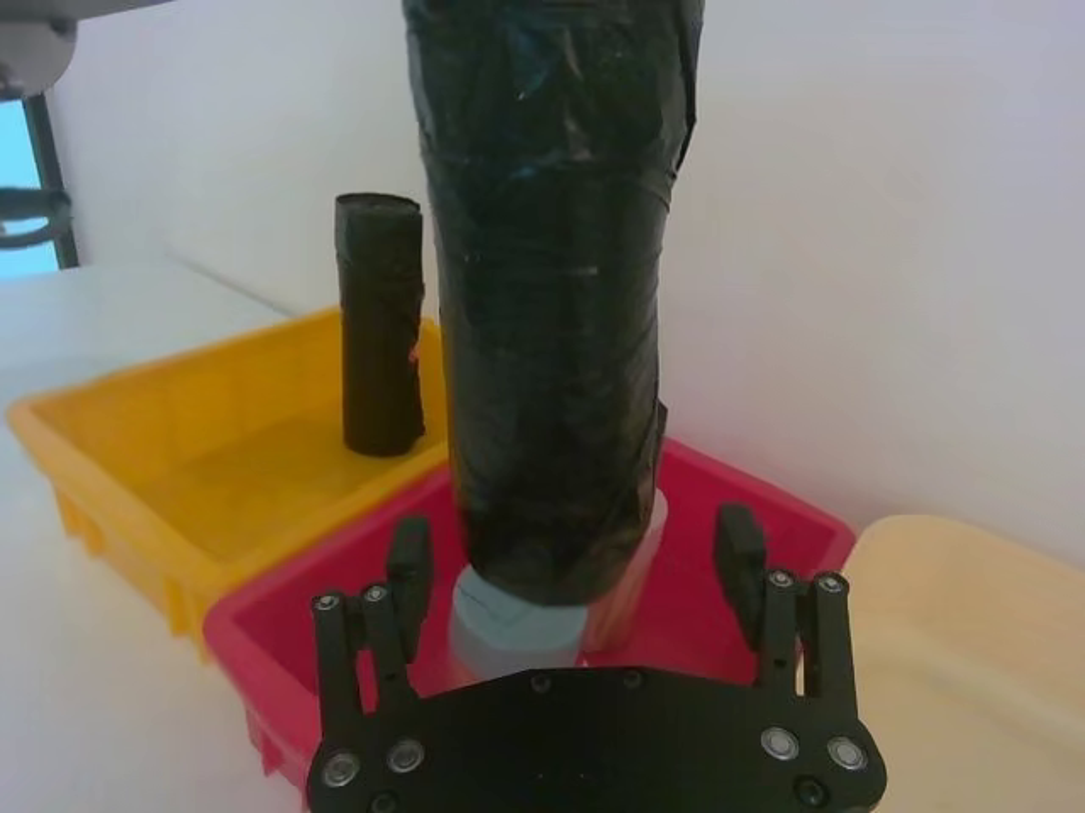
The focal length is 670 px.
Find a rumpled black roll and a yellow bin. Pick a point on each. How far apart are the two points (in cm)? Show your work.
Rumpled black roll: pixel (382, 324), depth ≈ 38.4 cm
Yellow bin: pixel (155, 441), depth ≈ 38.3 cm
Offset in the image plane ≈ 14.8 cm
Depth offset = 38.4 − 38.3 = 0.1 cm
Straight-line distance = √(offset in the image plane² + depth offset²) = √(14.8² + 0.1²) = 14.8 cm
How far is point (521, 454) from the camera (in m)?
0.144
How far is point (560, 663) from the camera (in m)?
0.232
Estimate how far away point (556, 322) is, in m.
0.127
